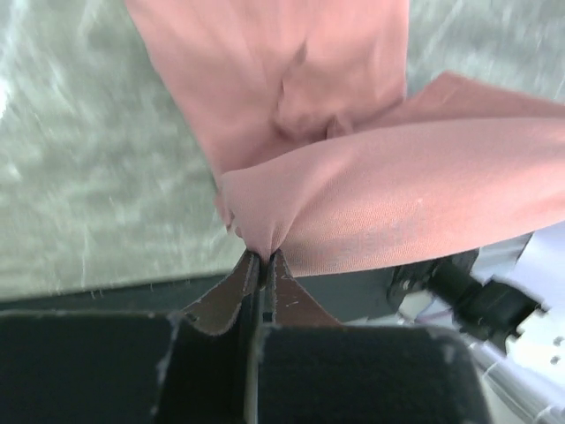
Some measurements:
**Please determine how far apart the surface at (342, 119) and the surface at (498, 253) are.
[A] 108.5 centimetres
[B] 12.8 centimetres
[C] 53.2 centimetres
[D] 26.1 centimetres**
C

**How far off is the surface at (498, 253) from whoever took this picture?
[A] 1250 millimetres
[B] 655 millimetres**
B

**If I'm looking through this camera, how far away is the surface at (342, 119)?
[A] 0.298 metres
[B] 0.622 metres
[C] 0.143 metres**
A

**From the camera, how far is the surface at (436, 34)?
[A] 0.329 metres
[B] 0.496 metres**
A

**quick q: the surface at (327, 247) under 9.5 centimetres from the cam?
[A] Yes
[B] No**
B

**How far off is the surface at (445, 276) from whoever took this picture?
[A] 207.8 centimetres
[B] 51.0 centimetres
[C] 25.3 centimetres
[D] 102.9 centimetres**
B

